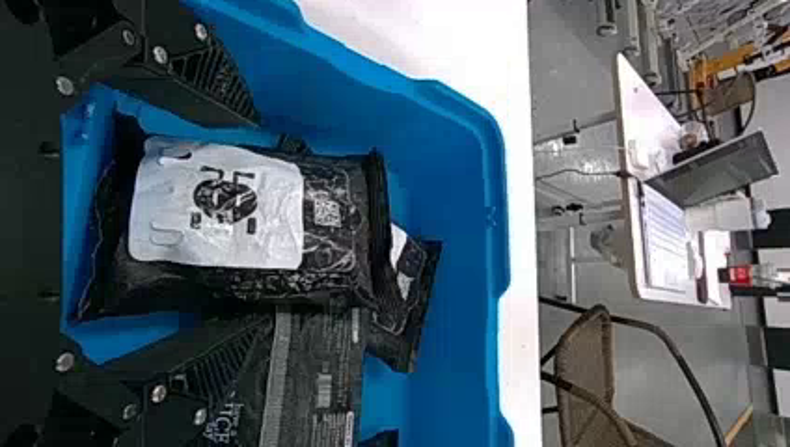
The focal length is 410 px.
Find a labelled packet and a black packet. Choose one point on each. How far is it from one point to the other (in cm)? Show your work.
Labelled packet: at (228, 222), depth ~ 16.6 cm
Black packet: at (135, 287), depth ~ 15.1 cm
Gap across the image ~ 3.8 cm
Depth gap = 16.6 - 15.1 = 1.5 cm
Total distance = sqrt(gap across the image**2 + depth gap**2) = sqrt(3.8**2 + 1.5**2) = 4.1 cm
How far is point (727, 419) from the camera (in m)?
4.873
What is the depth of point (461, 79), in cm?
38.9
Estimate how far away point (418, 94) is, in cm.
23.5
